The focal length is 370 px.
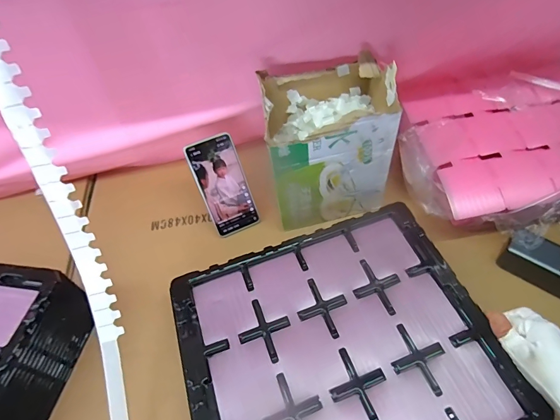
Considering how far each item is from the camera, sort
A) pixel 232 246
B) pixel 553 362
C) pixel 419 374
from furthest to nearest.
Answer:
1. pixel 232 246
2. pixel 419 374
3. pixel 553 362

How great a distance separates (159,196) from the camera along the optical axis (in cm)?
72.8

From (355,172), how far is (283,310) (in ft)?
0.77

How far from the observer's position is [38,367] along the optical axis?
49.0 centimetres

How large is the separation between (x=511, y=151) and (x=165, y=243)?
614 millimetres

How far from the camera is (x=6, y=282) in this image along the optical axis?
51.7 centimetres

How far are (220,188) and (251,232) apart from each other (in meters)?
0.10

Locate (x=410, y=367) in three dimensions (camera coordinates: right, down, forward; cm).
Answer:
(16.0, 19.3, 43.7)

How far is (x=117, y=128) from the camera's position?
2.300 ft

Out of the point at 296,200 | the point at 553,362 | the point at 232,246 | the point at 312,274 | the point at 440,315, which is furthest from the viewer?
the point at 232,246

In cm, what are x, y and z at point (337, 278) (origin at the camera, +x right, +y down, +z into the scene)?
(8.3, 9.8, 52.4)

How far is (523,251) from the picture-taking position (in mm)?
535

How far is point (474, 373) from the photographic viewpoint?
1.394 feet

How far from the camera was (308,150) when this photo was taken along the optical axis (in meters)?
0.51

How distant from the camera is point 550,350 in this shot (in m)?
0.37

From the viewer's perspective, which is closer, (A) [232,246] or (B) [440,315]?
(B) [440,315]

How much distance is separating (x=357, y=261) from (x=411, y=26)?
1.513 feet

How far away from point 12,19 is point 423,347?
689mm

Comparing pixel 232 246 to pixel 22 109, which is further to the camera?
pixel 232 246

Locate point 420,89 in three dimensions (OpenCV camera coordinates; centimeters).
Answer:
(27.9, -24.0, 71.4)

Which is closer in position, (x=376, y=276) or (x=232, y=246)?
(x=376, y=276)

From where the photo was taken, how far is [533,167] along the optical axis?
57.4cm

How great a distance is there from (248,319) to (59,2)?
0.52 metres
